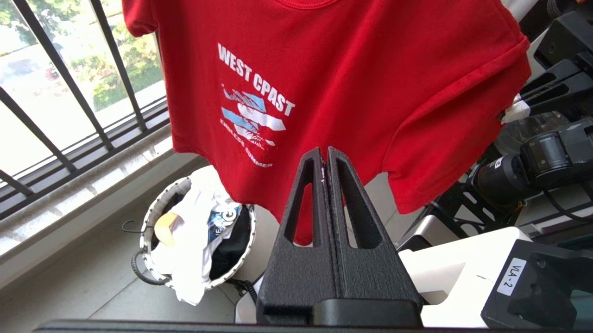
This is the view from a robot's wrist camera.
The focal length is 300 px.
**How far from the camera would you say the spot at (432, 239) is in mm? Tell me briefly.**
I'd estimate 549 mm.

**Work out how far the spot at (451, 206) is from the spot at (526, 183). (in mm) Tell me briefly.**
Straight line: 131 mm.

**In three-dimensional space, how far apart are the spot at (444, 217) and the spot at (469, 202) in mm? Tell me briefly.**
approx 74 mm

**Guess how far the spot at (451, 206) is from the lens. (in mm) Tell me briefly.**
Around 600 mm.

